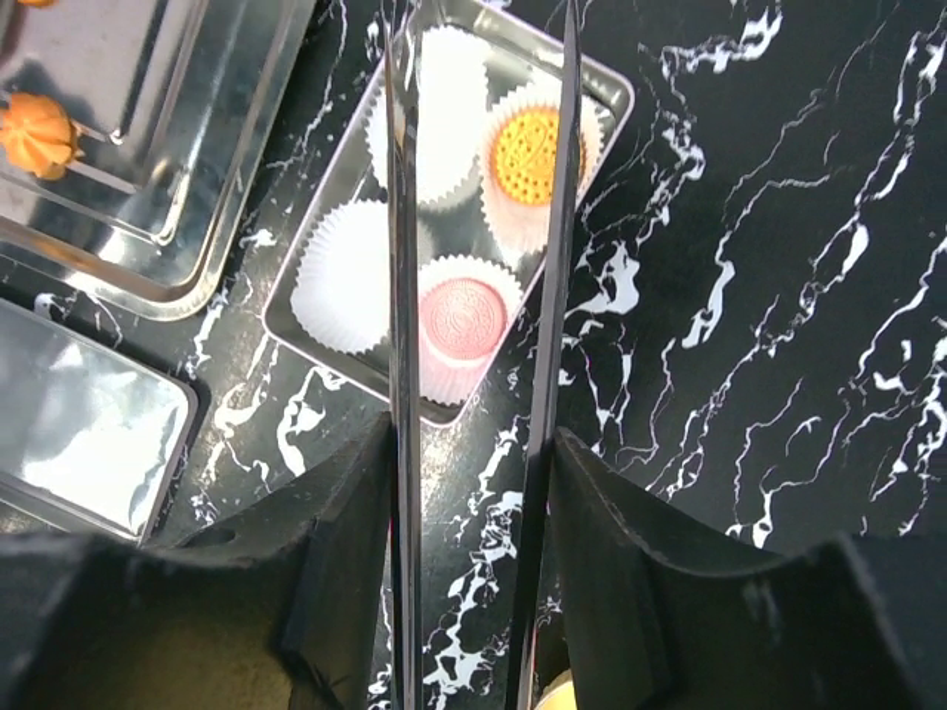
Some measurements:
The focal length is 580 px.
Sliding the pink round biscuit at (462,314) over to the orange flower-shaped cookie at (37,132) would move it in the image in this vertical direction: up.
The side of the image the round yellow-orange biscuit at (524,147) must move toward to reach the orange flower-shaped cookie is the left.
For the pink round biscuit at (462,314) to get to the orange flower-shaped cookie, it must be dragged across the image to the left.
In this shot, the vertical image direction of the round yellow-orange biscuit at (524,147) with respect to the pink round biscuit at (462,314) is up.
